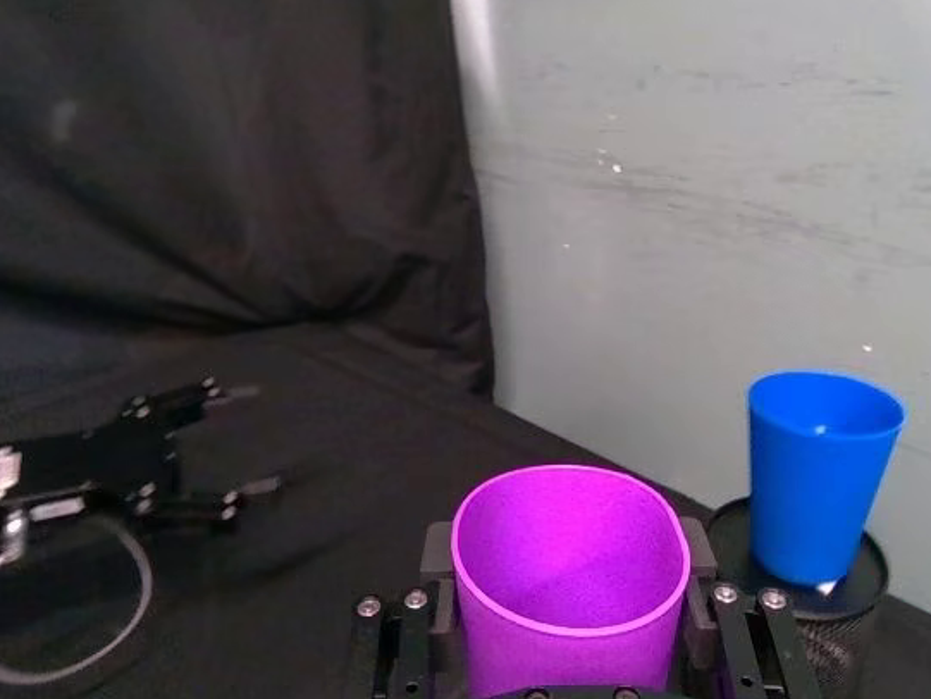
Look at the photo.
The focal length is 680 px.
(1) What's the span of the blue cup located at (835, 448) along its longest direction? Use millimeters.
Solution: 93
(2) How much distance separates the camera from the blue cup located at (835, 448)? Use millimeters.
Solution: 265
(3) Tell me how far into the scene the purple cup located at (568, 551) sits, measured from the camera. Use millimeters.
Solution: 170
